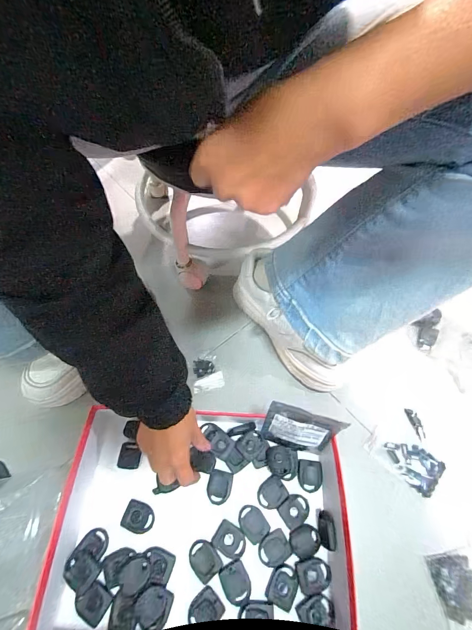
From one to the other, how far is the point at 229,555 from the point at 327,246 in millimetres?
380

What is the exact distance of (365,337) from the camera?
35.2cm

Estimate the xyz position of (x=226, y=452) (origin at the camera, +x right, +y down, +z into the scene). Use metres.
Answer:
(-0.013, 0.187, 0.405)

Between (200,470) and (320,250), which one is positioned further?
(200,470)

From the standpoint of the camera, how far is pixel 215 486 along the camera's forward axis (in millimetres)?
389

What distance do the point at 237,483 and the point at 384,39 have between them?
46.0cm

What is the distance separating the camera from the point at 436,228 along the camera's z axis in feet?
0.82

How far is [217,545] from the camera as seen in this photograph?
359 millimetres

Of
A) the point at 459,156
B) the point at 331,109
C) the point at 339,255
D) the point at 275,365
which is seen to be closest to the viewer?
the point at 331,109

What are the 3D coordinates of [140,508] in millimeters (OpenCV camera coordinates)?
(-120, 243, 373)

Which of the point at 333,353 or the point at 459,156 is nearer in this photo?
the point at 459,156

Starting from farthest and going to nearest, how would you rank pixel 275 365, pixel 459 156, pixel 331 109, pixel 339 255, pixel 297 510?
pixel 275 365 > pixel 297 510 > pixel 339 255 > pixel 459 156 > pixel 331 109

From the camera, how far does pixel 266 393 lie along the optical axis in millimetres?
462

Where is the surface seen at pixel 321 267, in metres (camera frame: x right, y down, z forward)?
(0.100, -0.055, 0.347)

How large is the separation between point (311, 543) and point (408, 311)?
0.30 m

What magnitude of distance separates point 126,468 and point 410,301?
407 millimetres

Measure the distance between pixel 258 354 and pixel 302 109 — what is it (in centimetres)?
37.7

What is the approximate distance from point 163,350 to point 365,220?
23.6 centimetres

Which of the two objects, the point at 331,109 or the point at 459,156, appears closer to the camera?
the point at 331,109

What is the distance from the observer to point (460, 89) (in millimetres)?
161

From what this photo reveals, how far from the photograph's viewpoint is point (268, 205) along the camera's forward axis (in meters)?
0.22

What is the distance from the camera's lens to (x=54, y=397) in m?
0.41

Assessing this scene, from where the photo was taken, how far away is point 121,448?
0.41 meters
